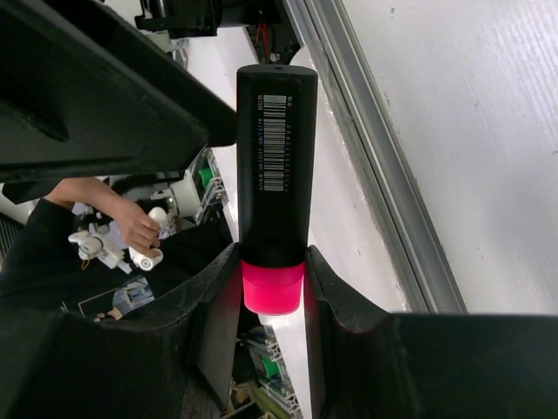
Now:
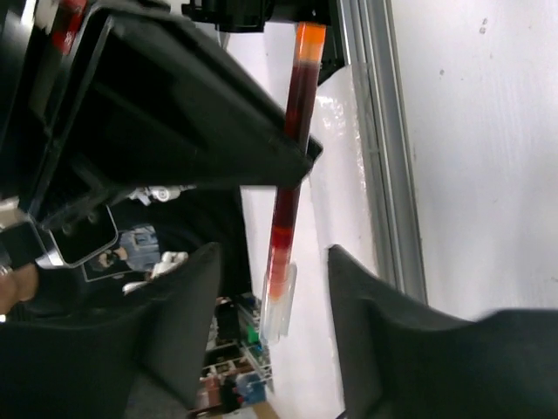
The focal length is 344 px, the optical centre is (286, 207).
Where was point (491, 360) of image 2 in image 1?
on the gripper
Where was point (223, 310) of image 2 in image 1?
[237, 352]
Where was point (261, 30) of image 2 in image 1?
[215, 35]
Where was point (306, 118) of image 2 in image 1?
moved
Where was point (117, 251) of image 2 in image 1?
[111, 313]
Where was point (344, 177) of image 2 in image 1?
[325, 156]
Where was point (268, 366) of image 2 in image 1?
[292, 395]
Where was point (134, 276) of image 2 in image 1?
hidden
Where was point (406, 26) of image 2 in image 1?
out of view
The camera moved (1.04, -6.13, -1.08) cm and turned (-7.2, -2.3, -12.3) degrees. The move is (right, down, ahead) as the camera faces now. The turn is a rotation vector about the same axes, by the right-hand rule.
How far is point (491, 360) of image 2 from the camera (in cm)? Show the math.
In image 1: it moves with the camera, so can't triangulate
Depth by eye ≈ 3.5 cm
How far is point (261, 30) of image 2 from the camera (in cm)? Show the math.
In image 1: (215, 35)
Lens distortion: small
Corrected for the turn = (215, 35) rotated by (7.2, 2.3, 12.3) degrees = (270, -32)
Shift in y = -32 - 30 = -62 px
Pixels from centre = -32 - 207 = -239 px
Depth = (focal length * move down - pixels from centre * move ahead) / shift = (344 * (-6.13) - (-239) * (-1.08)) / (-62) = (-2108.72 - 258.12) / (-62) = -2366.84 / (-62) = 38.2 cm
